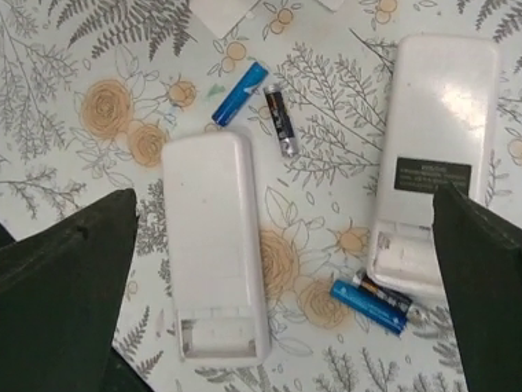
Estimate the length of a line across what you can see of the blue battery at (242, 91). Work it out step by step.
Physical size ≈ 4.3 cm
Edges: (217, 123), (262, 66)
Size in the image = √((262 − 217)² + (123 − 66)²) = 73 px
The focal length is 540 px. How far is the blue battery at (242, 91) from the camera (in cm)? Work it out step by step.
Distance from the camera = focal length × physical size ÷ size in the image = 540 × 4.3 ÷ 73 = 31.8 cm
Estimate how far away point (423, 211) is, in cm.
27.2
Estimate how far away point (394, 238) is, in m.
0.282
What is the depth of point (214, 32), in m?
0.332
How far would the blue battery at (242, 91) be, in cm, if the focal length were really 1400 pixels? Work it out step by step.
Distance from the camera = focal length × physical size ÷ size in the image = 1400 × 4.3 ÷ 73 = 82.5 cm
